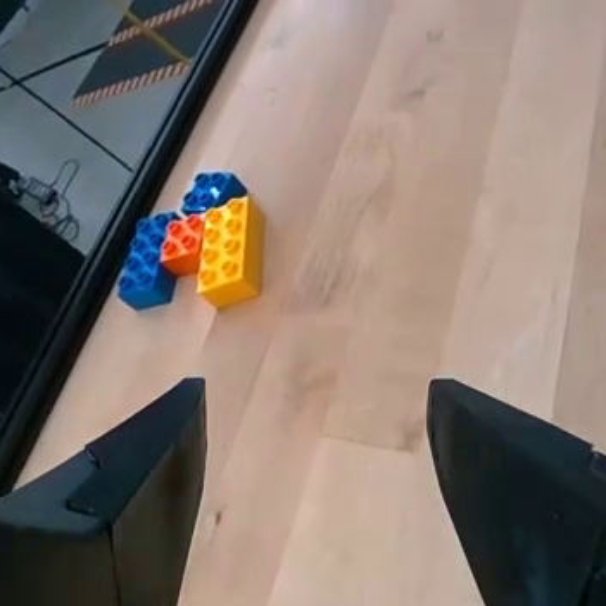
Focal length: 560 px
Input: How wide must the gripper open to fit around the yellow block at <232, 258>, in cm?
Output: 3.5 centimetres
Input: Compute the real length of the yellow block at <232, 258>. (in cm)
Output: 6.6 centimetres
